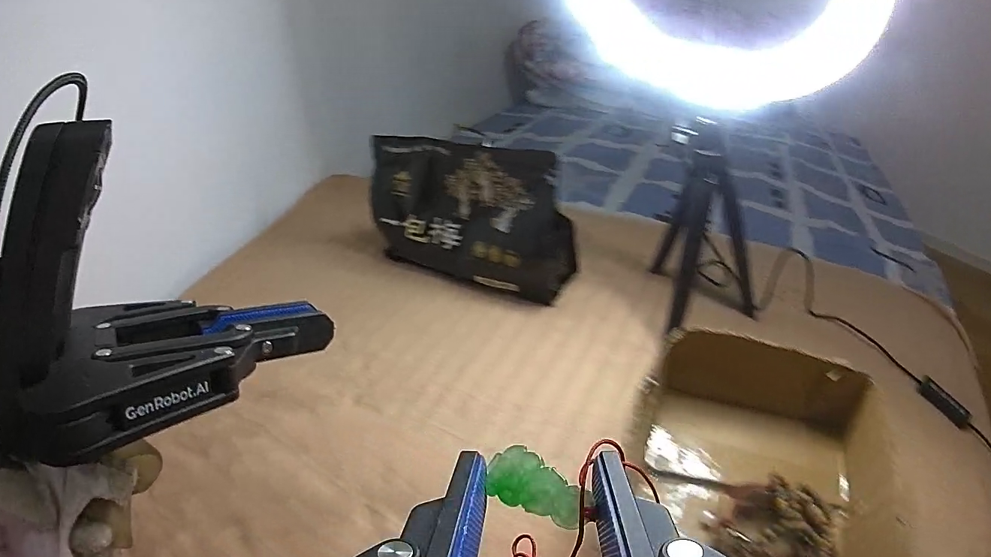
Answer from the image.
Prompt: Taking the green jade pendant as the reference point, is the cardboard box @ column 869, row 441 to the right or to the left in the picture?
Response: right

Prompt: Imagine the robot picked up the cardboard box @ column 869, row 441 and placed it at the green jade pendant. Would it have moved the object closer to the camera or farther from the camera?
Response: closer

